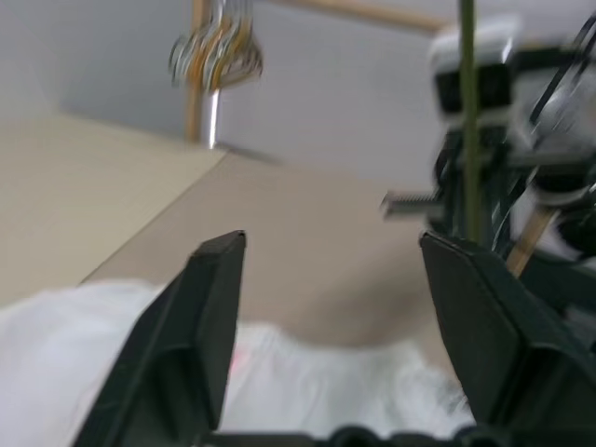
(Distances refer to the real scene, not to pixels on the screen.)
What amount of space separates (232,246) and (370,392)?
234mm

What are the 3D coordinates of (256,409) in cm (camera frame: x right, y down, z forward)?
(-2.6, 12.2, 24.4)

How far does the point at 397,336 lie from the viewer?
1.096ft

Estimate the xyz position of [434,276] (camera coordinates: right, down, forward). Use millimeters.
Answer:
(37, 13, 97)

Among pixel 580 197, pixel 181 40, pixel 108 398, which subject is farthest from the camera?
pixel 181 40

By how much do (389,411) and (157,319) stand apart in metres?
0.247

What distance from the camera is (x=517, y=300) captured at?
67 mm

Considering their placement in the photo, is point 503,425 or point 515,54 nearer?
point 503,425

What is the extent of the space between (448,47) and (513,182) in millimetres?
83

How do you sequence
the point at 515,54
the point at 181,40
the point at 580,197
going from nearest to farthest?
the point at 515,54
the point at 580,197
the point at 181,40

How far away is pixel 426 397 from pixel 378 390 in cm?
3.5

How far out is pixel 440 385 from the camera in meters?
0.281

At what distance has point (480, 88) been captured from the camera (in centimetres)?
20.3

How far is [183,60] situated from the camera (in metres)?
0.635

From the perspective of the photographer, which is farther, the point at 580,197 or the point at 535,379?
the point at 580,197

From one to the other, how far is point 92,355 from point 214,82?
54.9cm

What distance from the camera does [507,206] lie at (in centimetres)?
18.7

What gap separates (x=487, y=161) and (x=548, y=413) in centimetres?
17.3

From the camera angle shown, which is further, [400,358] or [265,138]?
[265,138]

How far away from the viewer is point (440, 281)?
0.093 meters

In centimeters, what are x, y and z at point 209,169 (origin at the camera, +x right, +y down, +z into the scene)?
(-14.8, -9.7, 63.0)

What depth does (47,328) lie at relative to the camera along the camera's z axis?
0.274m

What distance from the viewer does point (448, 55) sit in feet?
0.654
